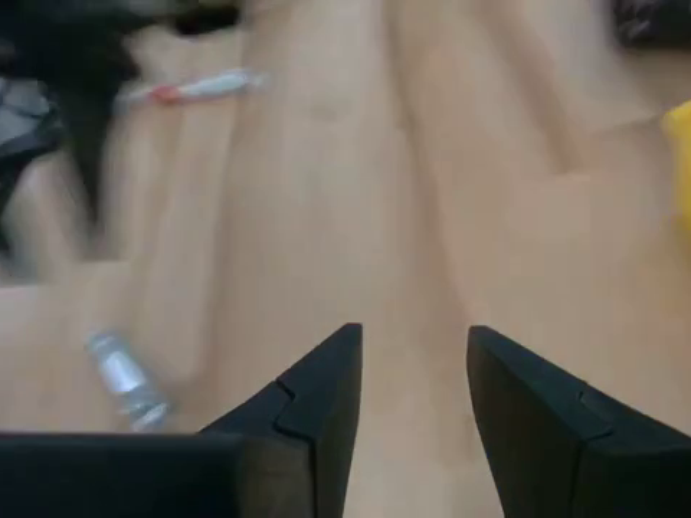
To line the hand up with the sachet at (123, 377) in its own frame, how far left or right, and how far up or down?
14.6 centimeters left, 8.7 centimeters down
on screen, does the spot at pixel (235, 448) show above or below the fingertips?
below
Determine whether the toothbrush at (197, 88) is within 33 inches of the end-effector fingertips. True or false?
true
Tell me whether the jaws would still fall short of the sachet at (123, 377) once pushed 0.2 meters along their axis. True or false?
false
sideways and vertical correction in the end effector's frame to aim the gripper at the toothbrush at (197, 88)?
16.5 centimeters left, 5.5 centimeters up
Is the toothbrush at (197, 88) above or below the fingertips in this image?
above
